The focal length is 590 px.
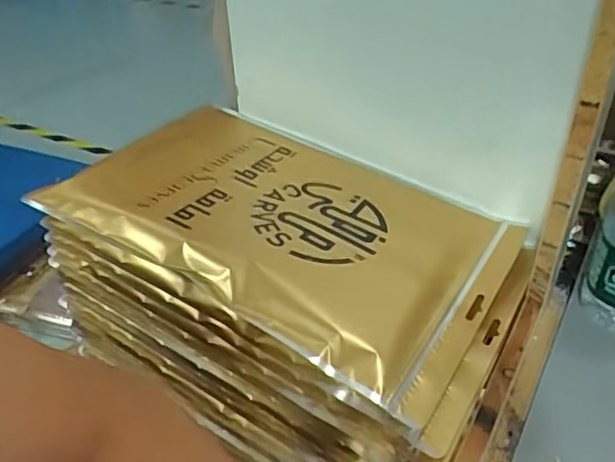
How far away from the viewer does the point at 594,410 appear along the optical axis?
1.339ft

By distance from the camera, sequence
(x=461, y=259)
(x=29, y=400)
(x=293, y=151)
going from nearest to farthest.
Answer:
(x=29, y=400)
(x=461, y=259)
(x=293, y=151)

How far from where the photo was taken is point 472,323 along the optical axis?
434 mm

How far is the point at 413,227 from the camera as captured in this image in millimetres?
455

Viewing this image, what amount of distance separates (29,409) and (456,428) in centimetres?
26.0

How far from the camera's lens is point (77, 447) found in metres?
0.283

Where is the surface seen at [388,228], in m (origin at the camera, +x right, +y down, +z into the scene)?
(0.066, -0.002, 0.477)

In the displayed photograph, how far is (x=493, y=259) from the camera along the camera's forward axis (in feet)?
1.584

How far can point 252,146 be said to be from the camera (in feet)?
1.879

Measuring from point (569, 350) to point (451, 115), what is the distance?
0.692 feet

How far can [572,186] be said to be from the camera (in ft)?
1.408

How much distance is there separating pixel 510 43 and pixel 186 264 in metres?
0.279

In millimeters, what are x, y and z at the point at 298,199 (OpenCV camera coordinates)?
(-8, -27, 510)

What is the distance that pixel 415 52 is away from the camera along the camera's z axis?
0.335 meters

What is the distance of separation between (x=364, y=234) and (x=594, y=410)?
0.683 feet

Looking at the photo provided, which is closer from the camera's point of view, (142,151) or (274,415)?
(274,415)

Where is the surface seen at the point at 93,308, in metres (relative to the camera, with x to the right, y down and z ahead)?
(-0.187, 0.068, 0.517)

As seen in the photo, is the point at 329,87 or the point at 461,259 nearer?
the point at 461,259

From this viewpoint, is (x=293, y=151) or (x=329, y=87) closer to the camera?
(x=293, y=151)

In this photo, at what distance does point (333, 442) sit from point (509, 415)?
13.2 cm

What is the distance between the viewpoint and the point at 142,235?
17.73 inches

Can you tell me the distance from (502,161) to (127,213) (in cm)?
33.9

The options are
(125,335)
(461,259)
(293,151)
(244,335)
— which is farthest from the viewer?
(293,151)
